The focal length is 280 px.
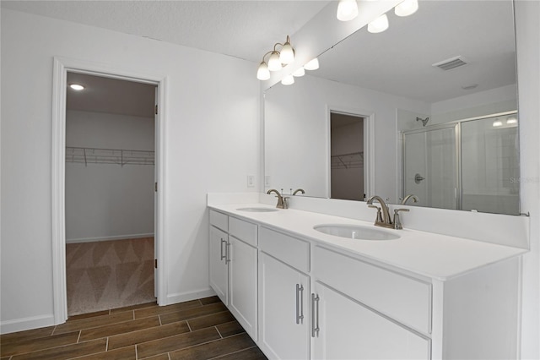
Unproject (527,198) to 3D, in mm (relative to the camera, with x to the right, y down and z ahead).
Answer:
(930, 65, 1002)

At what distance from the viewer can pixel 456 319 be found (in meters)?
0.77

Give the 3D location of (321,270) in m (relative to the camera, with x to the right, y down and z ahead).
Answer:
(0.22, 0.38, 1.17)

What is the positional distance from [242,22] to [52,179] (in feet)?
6.13

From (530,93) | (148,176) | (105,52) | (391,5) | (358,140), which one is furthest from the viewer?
(148,176)

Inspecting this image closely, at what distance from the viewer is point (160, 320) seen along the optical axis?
215cm

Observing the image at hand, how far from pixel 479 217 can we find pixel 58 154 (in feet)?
8.71

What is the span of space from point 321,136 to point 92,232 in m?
4.58

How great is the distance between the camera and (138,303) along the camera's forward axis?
2.43 meters

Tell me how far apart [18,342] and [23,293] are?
0.32 m

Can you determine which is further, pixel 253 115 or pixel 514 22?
pixel 253 115

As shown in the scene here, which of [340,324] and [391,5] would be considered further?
[391,5]

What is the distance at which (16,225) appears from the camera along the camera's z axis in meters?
2.00

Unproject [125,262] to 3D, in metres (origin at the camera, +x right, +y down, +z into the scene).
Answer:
(-1.87, 1.06, 3.59)

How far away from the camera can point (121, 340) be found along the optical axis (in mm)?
1885

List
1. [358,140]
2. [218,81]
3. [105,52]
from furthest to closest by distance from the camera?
[218,81] > [105,52] > [358,140]

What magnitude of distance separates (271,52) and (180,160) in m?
1.27

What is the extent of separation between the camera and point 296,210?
2250 millimetres

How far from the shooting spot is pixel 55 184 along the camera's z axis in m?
2.09

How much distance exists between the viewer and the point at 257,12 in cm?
203

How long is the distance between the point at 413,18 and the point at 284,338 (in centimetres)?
175

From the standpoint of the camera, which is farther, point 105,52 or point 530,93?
point 105,52

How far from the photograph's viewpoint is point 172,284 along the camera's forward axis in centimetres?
247
